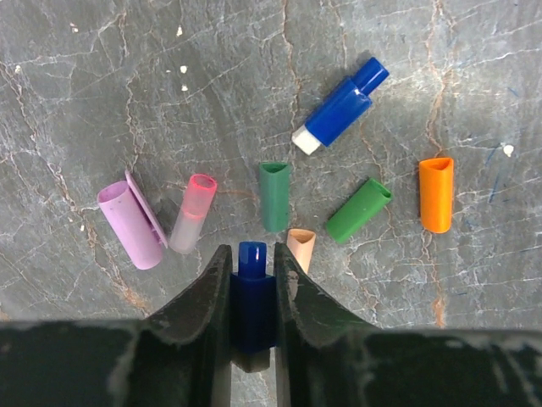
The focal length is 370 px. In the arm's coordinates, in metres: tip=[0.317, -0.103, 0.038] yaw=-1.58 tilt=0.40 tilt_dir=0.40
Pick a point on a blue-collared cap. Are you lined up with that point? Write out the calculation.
Blue-collared cap: at (347, 102)
Spot straight below the gripper: (262, 223)
Error right in the picture ≈ 0.031 m
Error up in the picture ≈ 0.057 m
Picture right, in the arm's axes = (cos(yaw), sin(yaw)) = (cos(-1.58), sin(-1.58)) = (-0.009, -1.000)
Picture up, in the arm's axes = (-sin(yaw), cos(yaw)) = (1.000, -0.009)
Move = error right × picture right + error up × picture up = 0.031 × (-0.009, -1.000) + 0.057 × (1.000, -0.009) = (0.057, -0.032) m
Target = tip + move = (0.317, -0.103) + (0.057, -0.032) = (0.374, -0.135) m
Length of the move = √(0.057² + (-0.032)²) = 0.065 m
Lined up (within 0.02 m)? 0.065 ≥ 0.02, so no
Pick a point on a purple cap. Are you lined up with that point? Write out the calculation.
Purple cap: at (123, 203)
Spot straight below the gripper: (262, 223)
Error right in the picture ≈ -0.058 m
Error up in the picture ≈ 0.014 m
Picture right, in the arm's axes = (cos(yaw), sin(yaw)) = (cos(-1.58), sin(-1.58)) = (-0.009, -1.000)
Picture up, in the arm's axes = (-sin(yaw), cos(yaw)) = (1.000, -0.009)
Move = error right × picture right + error up × picture up = -0.058 × (-0.009, -1.000) + 0.014 × (1.000, -0.009) = (0.015, 0.058) m
Target = tip + move = (0.317, -0.103) + (0.015, 0.058) = (0.332, -0.045) m
Length of the move = √(0.015² + 0.058²) = 0.060 m
Lined up (within 0.02 m)? 0.060 ≥ 0.02, so no
